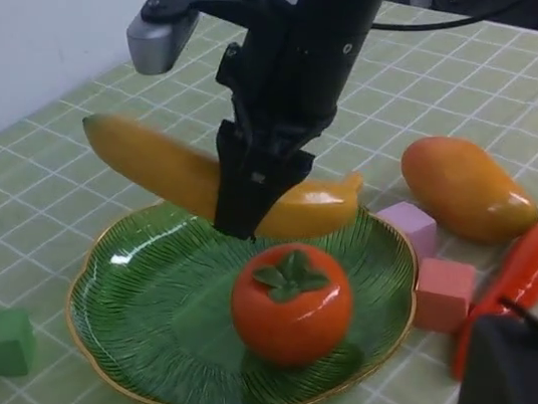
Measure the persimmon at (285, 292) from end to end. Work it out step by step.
True span ≈ 8.0 cm
Edge pixels: (264, 250), (319, 359)
Span in pixels = √((319 - 264)² + (359 - 250)²) = 122 px
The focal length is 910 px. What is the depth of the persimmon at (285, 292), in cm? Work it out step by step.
Distance from the camera = focal length · true span / span in pixels = 910 · 8.0 / 122 = 59.7 cm
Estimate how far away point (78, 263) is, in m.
0.775
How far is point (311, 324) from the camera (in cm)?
58.3
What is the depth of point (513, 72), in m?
0.972
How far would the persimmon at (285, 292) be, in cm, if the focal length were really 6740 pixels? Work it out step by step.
Distance from the camera = focal length · true span / span in pixels = 6740 · 8.0 / 122 = 442.0 cm
